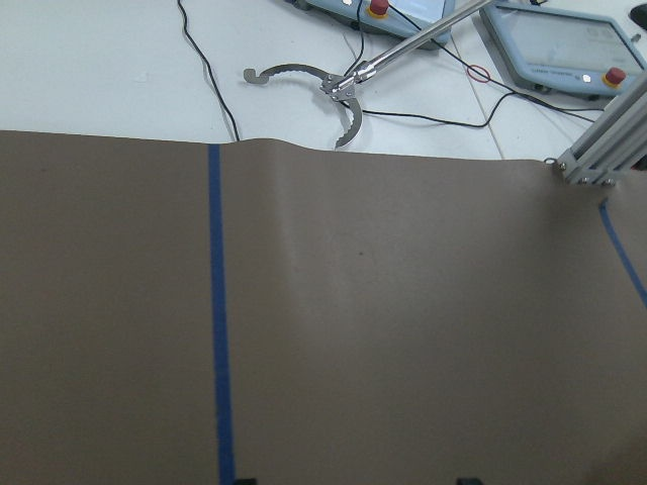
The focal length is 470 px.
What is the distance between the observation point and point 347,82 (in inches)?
25.23

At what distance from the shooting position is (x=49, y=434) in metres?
0.278

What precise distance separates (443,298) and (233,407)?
0.191 metres

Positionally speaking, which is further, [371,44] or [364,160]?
[371,44]

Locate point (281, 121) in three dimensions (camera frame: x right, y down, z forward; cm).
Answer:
(-5.5, -16.0, 60.7)

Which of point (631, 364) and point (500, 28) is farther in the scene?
point (500, 28)

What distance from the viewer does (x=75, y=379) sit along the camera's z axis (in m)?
0.297

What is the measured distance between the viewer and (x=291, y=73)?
66.4 cm

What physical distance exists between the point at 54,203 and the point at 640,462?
19.05 inches

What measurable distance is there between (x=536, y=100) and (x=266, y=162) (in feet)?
1.792

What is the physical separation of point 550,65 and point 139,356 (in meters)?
0.780

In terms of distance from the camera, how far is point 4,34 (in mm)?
575

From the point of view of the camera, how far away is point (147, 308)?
332mm

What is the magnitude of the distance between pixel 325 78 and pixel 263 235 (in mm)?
344

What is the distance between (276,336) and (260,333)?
12 millimetres

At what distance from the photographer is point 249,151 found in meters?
0.429

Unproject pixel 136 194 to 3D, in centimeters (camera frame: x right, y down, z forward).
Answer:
(-15.0, -4.1, 37.8)

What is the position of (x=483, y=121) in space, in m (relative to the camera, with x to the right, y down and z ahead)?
(0.240, -0.185, 0.706)

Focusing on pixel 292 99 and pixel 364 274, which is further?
pixel 292 99

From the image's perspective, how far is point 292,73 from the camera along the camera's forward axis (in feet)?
2.179

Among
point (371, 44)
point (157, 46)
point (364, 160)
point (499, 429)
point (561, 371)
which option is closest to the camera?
point (499, 429)

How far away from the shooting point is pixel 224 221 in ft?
1.261

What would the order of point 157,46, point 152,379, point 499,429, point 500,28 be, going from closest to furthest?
1. point 152,379
2. point 499,429
3. point 157,46
4. point 500,28
